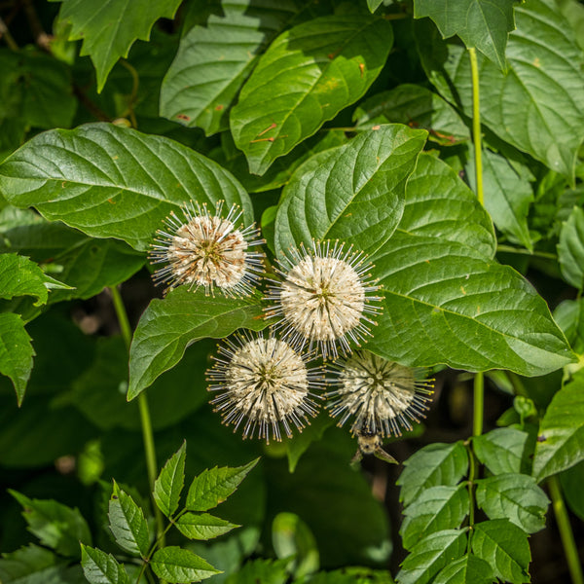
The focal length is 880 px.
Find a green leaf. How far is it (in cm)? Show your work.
Position in the image: (308, 82)
Edges: (237, 146), (383, 19)
Apparent size = sqrt((383 - 237)^2 + (146 - 19)^2) = 194 px
Actual size: about 6.6 cm
Distance = focal length * actual size / apparent size = 880 * 6.6 / 194 = 29.9 cm
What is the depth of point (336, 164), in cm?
27.1
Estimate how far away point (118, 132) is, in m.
0.28
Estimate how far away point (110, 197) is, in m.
0.27
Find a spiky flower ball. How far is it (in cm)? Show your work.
Position in the image: (324, 298)
Edges: (323, 241), (327, 358)
Apparent size = sqrt((327 - 323)^2 + (358 - 241)^2) = 117 px
Actual size: about 3.4 cm
Distance = focal length * actual size / apparent size = 880 * 3.4 / 117 = 25.6 cm
